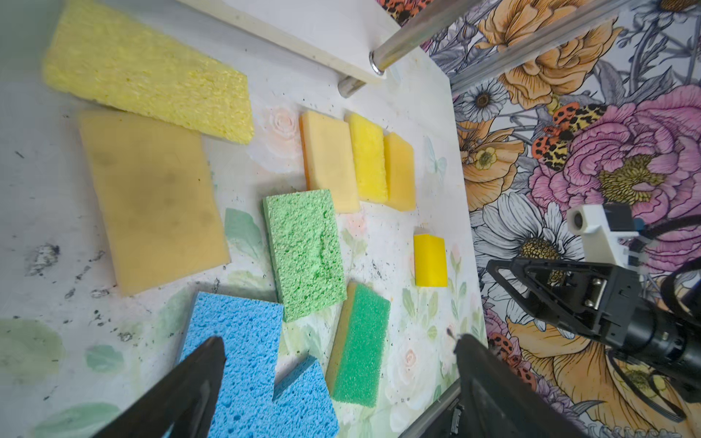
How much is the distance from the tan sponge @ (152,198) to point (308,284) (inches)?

It's about 5.8 in.

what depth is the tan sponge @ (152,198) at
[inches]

6.8 in from the camera.

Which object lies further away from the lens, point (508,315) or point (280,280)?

It would be point (508,315).

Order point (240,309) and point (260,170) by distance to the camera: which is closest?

point (240,309)

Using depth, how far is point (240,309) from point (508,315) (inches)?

Close to 28.4 in.

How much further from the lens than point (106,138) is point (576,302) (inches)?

Roughly 3.1 in farther from the camera.

